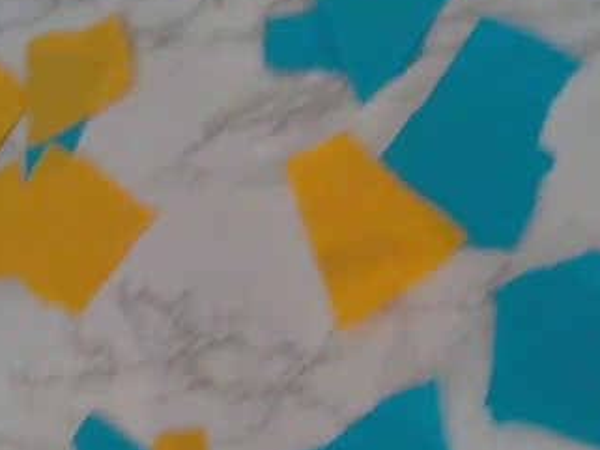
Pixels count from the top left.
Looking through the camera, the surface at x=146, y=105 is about 33.1 cm away.
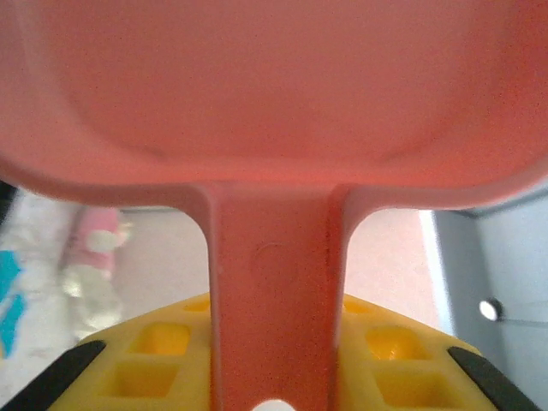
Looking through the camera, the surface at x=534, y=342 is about 250.8 cm away.
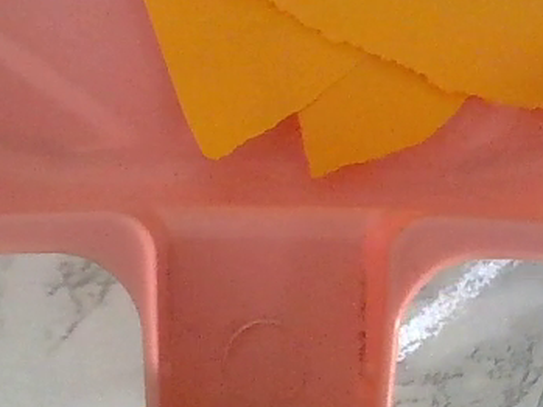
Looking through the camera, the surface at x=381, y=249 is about 6.3 cm away.
